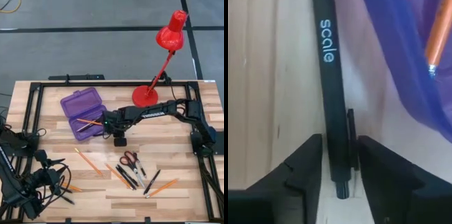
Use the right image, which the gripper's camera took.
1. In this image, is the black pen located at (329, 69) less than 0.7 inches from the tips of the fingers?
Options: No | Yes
No
